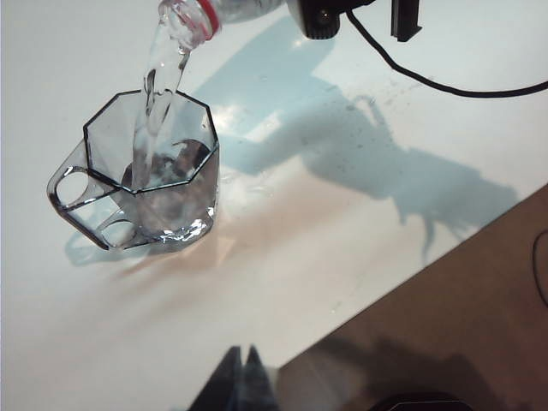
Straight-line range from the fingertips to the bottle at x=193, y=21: 7.5 in.
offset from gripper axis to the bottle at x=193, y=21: Left: 1.6 in, then up: 2.5 in.
